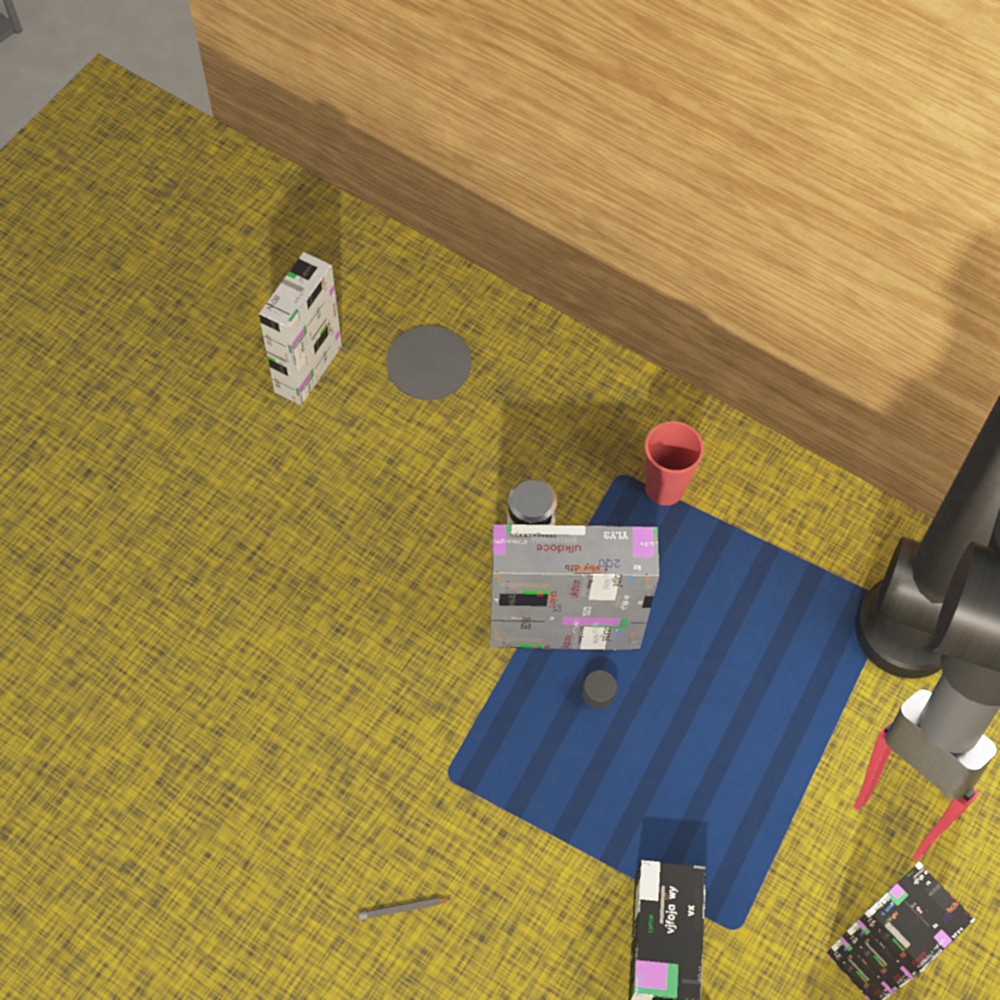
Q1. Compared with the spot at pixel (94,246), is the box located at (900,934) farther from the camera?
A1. No

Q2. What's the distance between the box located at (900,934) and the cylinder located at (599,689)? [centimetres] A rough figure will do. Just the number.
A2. 43

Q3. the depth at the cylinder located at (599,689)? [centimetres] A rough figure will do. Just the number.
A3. 180

